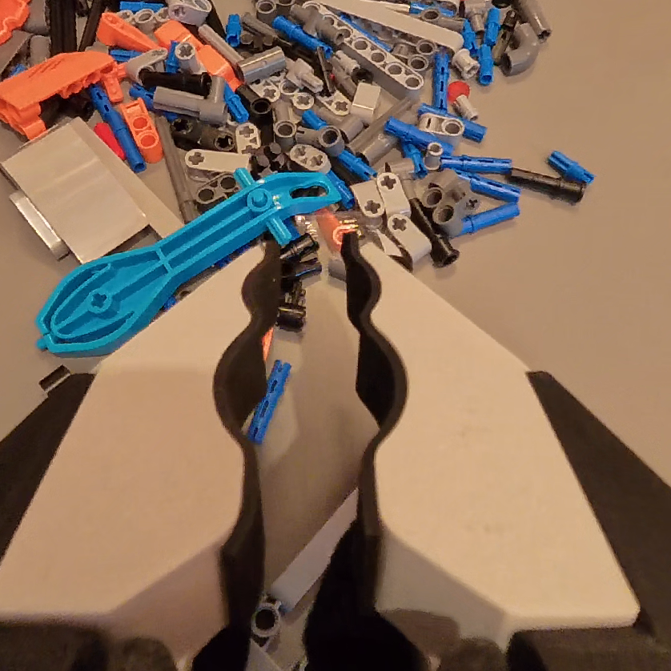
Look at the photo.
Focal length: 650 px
Q: camera to the spot at <365, 240> distance pls
Measure in centimeters. Reply in plain English.
A: The camera is separated from the spot at <365, 240> by 19.8 cm.
Q: Check whether the distance from the camera to the spot at <443, 341> is below 20 cm.
A: Yes
Q: Estimate the distance that separates the spot at <365, 240> and the spot at <149, 186>. Measure in centimeters. Reply in plain English.
A: The spot at <149, 186> lies at a distance from the spot at <365, 240> of about 7.4 cm.
Q: How far into the scene is the spot at <149, 186>, counting from the camera in centimeters? Reply in plain English.
A: The estimated depth of the spot at <149, 186> from the camera is 20.8 cm.
Q: Judge whether the spot at <623, 547> lies more than 3 cm away from the camera.
A: Yes
Q: I wonder if the spot at <26, 237> is further away from the camera than the spot at <588, 619>.
A: Yes
